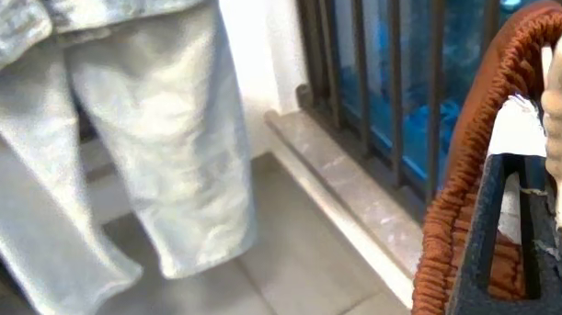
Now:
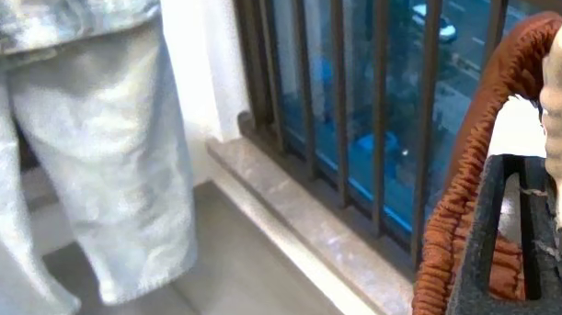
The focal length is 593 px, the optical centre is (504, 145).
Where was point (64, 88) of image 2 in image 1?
[121, 67]
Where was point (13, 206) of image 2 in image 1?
[73, 179]
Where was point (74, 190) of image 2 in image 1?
[133, 168]
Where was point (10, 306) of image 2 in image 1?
[74, 271]
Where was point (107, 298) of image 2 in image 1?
[167, 273]
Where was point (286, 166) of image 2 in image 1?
[342, 142]
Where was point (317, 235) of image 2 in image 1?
[370, 214]
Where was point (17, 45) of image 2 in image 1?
[69, 24]
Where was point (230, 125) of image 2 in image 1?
[288, 98]
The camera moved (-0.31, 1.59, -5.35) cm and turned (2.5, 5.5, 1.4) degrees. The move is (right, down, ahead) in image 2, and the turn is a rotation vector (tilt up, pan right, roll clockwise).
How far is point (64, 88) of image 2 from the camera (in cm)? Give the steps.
Match in image 1: (121, 67)
Lens distortion: too large to triangulate
Depth by eye ≈ 86.5 cm
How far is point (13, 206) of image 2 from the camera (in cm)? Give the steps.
Match in image 1: (73, 179)
Lens distortion: too large to triangulate
Depth by eye ≈ 92.8 cm
